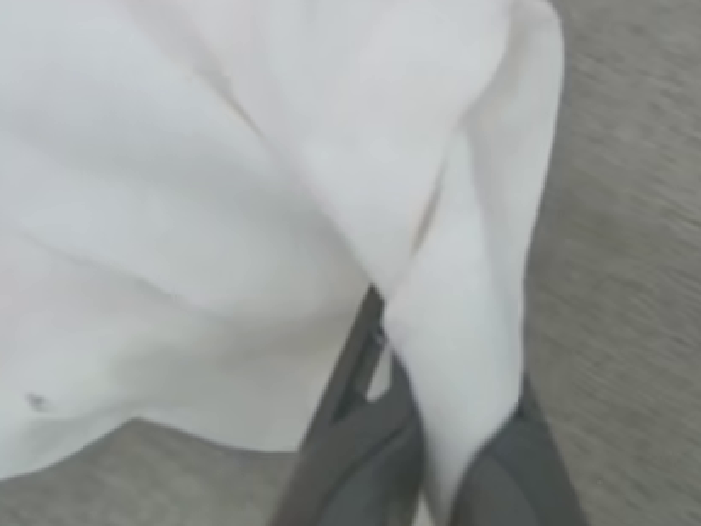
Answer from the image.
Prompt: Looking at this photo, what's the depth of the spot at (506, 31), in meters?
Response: 0.098 meters

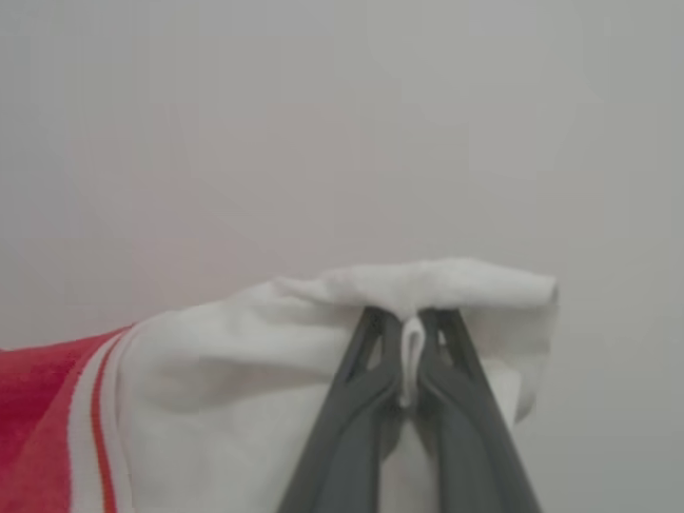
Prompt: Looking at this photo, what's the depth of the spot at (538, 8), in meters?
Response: 0.313 meters

